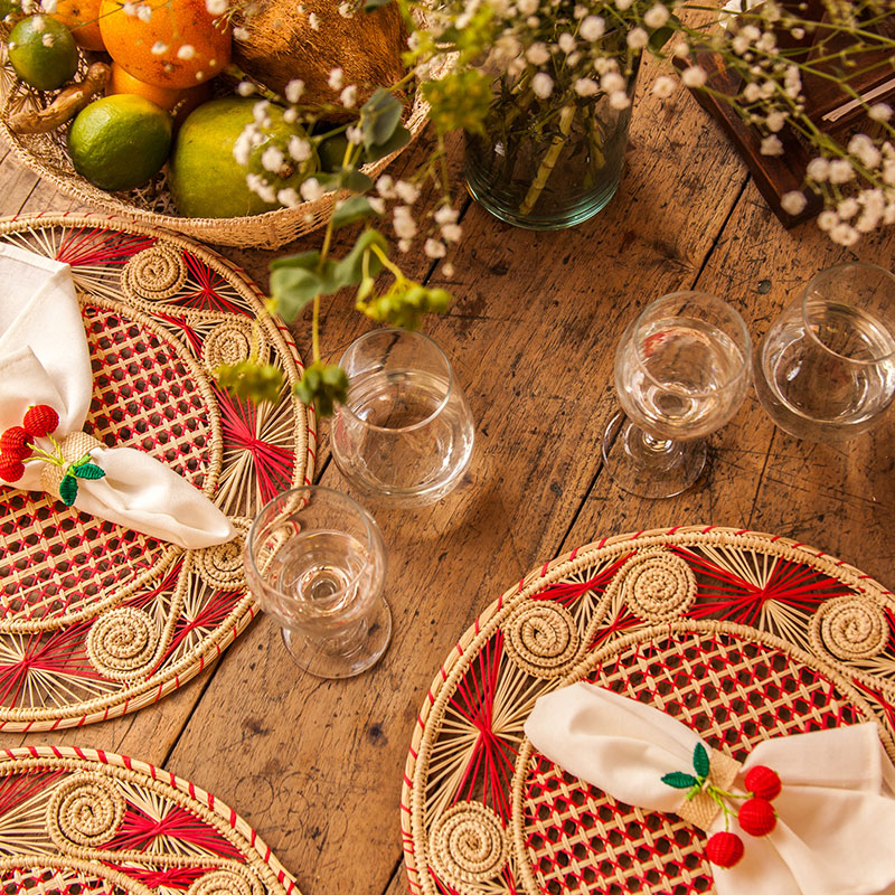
Estimate the camera's range to the woven napkin ring seen at (704, 785). Answer in centimeters. Roughly is fine. Answer in JSON.
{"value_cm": 72}
Estimate the camera's range to the glass vase. Answer in centimeters. Roughly is fine. Answer in JSON.
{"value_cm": 77}
Estimate the camera's range to the clear glass goblet seen at (674, 391). Answer in centimeters. Roughly is fine. Answer in JSON.
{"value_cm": 75}
